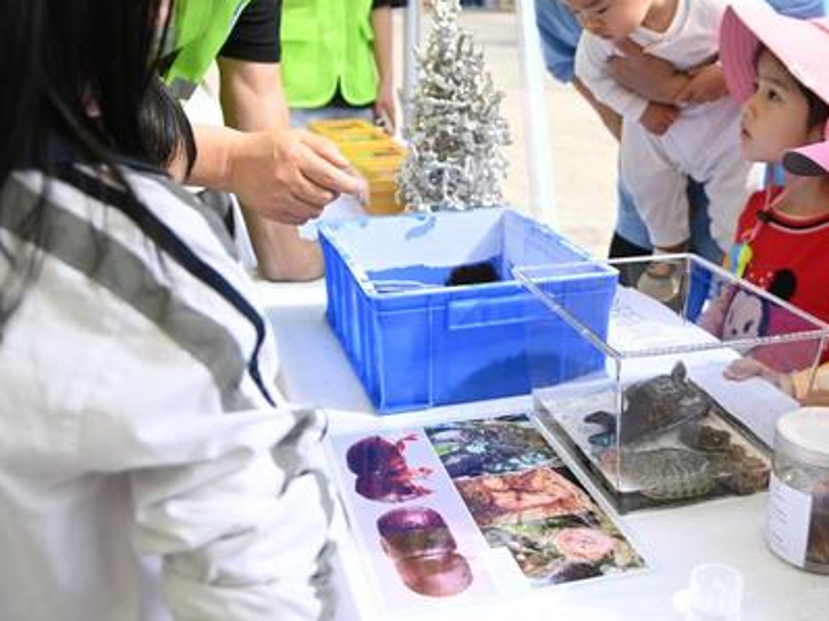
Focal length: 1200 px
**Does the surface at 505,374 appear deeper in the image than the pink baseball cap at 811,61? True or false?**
False

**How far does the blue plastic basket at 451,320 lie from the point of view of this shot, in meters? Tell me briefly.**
The depth of the blue plastic basket at 451,320 is 1.229 meters.

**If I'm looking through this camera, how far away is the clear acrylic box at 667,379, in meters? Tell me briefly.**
The depth of the clear acrylic box at 667,379 is 1.141 meters.

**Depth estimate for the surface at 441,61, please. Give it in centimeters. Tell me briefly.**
The depth of the surface at 441,61 is 170.2 centimeters.

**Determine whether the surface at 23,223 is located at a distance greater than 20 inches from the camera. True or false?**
True

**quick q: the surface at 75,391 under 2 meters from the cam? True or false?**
True

